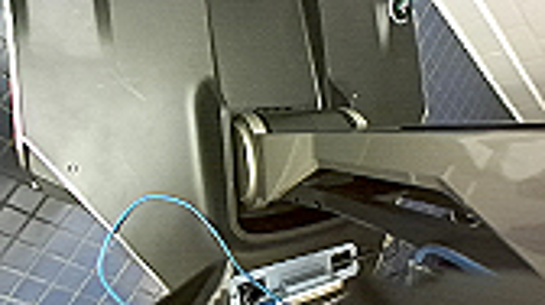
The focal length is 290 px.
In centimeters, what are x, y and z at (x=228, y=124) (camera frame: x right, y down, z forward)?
(-5.1, -4.5, 37.0)

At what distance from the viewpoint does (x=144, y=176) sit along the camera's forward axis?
0.365m

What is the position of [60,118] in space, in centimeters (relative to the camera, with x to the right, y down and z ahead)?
(-24.2, -4.9, 33.5)

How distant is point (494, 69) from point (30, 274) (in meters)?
1.650

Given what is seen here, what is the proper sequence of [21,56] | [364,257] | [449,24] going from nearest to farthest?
[21,56], [364,257], [449,24]

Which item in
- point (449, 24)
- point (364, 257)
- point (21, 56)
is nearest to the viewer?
point (21, 56)

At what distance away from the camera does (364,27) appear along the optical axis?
52.6cm

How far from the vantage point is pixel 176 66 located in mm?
393

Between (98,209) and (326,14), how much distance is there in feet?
1.489

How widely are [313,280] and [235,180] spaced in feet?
0.627

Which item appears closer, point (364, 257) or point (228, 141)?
point (228, 141)

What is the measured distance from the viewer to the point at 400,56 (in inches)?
21.95

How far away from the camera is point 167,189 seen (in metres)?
0.375

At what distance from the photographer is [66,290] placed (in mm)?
604

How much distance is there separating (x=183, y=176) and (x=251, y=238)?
4.85 inches

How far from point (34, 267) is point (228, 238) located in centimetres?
46.7

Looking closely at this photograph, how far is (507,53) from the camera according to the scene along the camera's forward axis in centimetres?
109.7

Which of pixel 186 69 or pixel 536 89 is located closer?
pixel 186 69

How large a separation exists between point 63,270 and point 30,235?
0.097 meters

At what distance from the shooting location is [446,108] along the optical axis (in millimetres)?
1109

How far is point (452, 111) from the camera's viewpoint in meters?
1.129

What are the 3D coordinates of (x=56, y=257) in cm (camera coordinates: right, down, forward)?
(-43.6, 20.1, 59.5)
